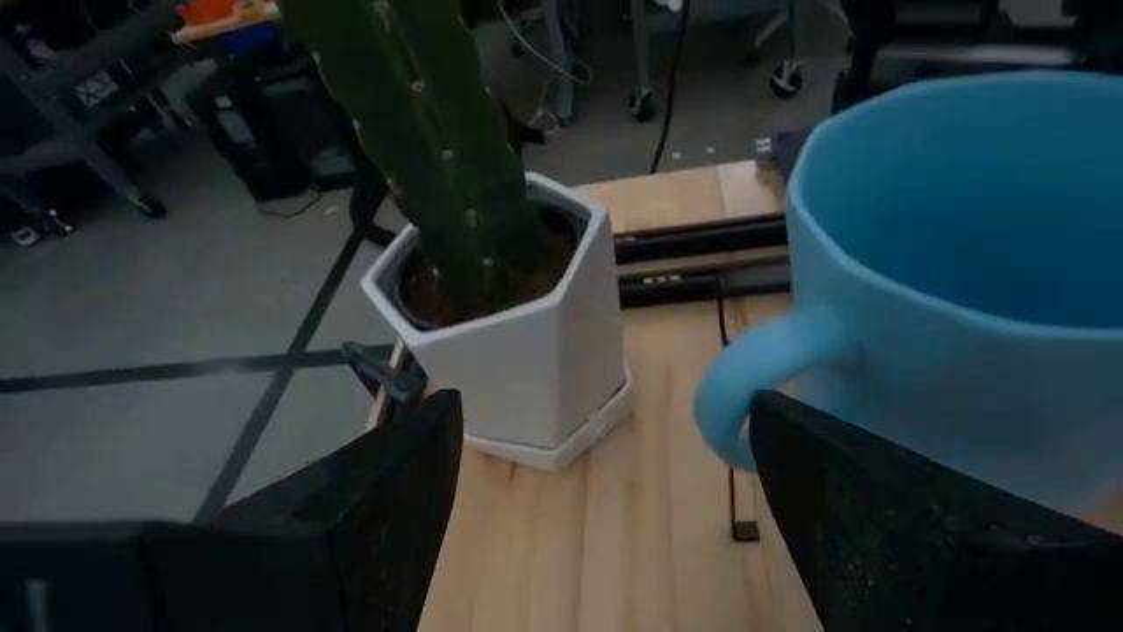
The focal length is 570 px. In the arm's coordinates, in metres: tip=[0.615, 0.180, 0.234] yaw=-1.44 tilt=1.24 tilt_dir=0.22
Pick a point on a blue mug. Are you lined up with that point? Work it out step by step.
Blue mug: at (944, 341)
Going straight down, the gripper lands: below the picture
Offset right in the picture ≈ 0.057 m
Offset up in the picture ≈ -0.002 m
Picture right, in the arm's axes = (cos(yaw), sin(yaw)) = (cos(-1.44), sin(-1.44)) = (0.130, -0.991)
Picture up, in the arm's axes = (-sin(yaw), cos(yaw)) = (0.991, 0.130)
Move = offset right * picture right + offset up * picture up = 0.057 * (0.130, -0.991) + (-0.002) * (0.991, 0.130) = (0.005, -0.057) m
New position = tip + move = (0.615, 0.180) + (0.005, -0.057) = (0.620, 0.123) m
Length of the move = sqrt(0.005^2 + (-0.057)^2) = 0.057 m
Lined up (within 0.02 m)? 0.057 >= 0.02, so no
